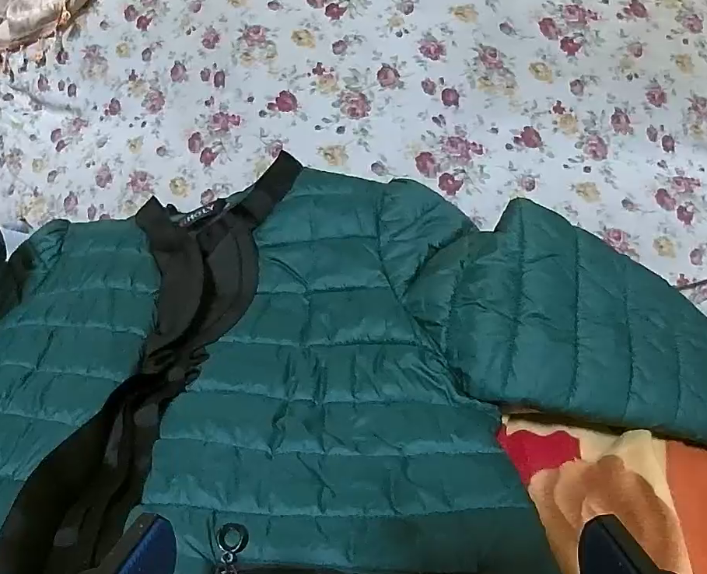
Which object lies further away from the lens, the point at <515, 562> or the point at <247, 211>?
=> the point at <247, 211>
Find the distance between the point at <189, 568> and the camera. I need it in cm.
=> about 18.5 centimeters
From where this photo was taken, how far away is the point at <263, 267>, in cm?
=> about 40.7 centimeters
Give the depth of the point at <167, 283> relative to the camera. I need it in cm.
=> about 38.8 centimeters
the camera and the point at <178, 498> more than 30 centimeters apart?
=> no
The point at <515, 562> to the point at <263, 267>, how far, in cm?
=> about 30.1 centimeters
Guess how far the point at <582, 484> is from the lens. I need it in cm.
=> about 26.1 centimeters
